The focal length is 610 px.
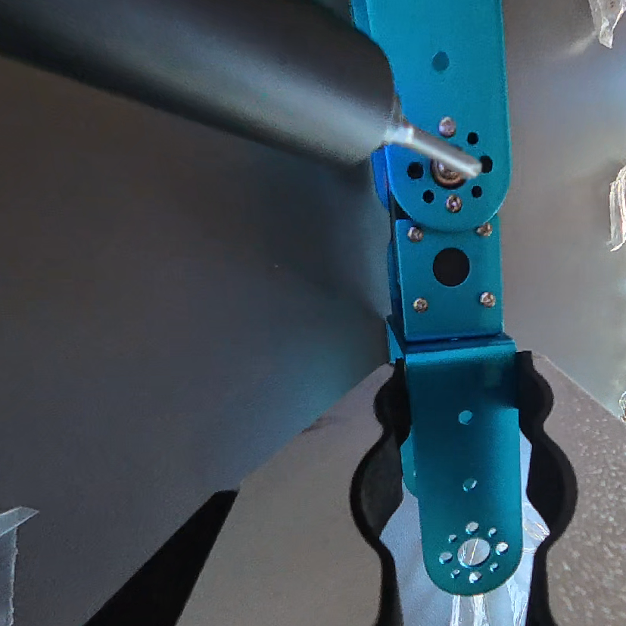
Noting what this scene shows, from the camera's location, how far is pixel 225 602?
76 mm

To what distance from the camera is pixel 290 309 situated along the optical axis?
15.9 cm

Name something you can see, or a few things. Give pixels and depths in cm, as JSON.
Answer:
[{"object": "thin silver shaft", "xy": [439, 153], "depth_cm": 11.7}]

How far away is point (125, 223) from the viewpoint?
0.428 ft

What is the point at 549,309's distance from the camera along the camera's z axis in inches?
10.68

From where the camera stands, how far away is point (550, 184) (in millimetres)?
266

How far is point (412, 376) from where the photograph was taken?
13.1 cm

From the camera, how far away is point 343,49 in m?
0.07
